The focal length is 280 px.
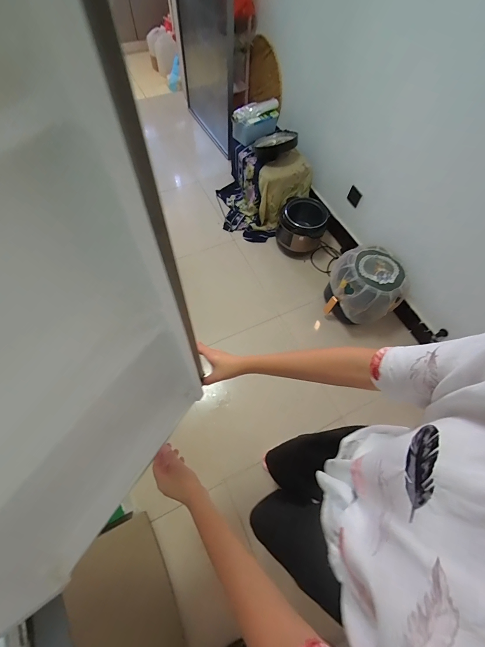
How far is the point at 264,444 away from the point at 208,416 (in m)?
0.282

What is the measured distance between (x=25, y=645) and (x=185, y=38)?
2741mm

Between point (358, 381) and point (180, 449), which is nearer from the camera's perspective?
point (358, 381)

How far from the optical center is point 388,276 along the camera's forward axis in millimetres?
1253

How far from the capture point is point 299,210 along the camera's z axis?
1543mm

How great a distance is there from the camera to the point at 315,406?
1293 mm

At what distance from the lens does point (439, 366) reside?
0.288m

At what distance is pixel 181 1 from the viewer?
1.682m

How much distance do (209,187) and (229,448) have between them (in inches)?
62.46

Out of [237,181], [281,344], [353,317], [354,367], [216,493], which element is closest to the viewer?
[354,367]

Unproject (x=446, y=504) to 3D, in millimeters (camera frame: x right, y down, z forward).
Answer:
(157, 140, 219)

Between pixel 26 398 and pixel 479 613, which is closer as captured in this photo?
pixel 479 613

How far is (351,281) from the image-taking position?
4.213 ft

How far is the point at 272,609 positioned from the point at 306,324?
1.344 meters

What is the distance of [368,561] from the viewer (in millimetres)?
284

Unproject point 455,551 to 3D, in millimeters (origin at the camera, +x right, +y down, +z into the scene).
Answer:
(151, 161, 200)

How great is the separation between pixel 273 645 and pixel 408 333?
150.9 centimetres

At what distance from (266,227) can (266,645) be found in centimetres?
175.7

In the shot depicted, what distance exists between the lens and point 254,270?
1.748m

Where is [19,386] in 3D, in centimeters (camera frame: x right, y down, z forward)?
(-37.3, 10.6, 47.3)

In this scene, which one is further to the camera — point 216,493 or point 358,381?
point 216,493

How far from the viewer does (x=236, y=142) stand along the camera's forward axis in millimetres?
1692

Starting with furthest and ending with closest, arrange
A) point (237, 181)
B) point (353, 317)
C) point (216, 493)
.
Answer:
point (237, 181), point (353, 317), point (216, 493)
